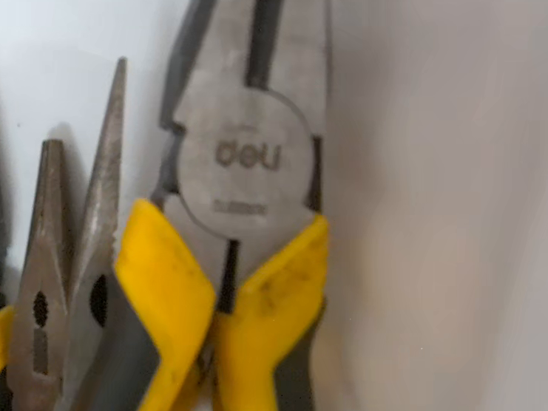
deeper of the spot at pixel <239, 44> and the spot at pixel <83, 68> ... the spot at pixel <83, 68>
farther item, the spot at pixel <37, 408> vs the spot at pixel <352, 316> ... the spot at pixel <352, 316>
nearest to cam (the spot at pixel <113, 177>|the spot at pixel <279, 273>) ... the spot at pixel <279, 273>
Euclidean the spot at pixel <83, 68>–the spot at pixel <37, 408> ... 7.2 centimetres
camera range to the spot at pixel <3, 214> ... 10.8 centimetres
distance the spot at pixel <113, 177> to the spot at pixel <239, 44> ... 3.8 centimetres
